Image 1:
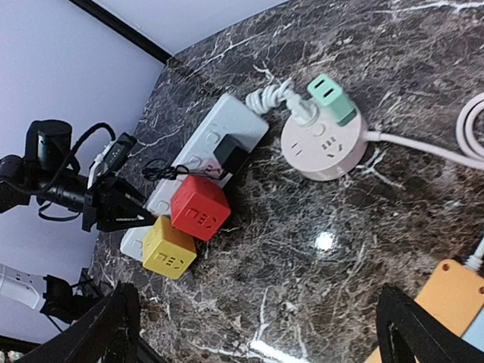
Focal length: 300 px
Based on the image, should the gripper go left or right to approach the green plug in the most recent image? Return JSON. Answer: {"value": "right"}
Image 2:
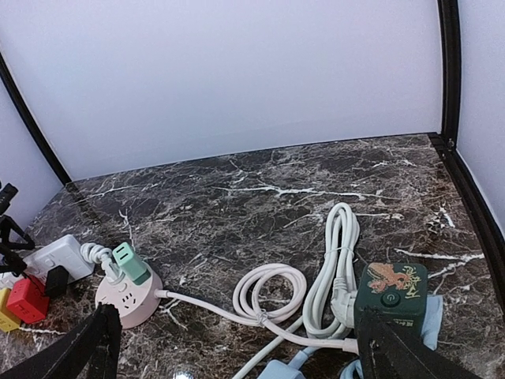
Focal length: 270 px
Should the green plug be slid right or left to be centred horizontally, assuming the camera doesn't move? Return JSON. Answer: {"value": "right"}
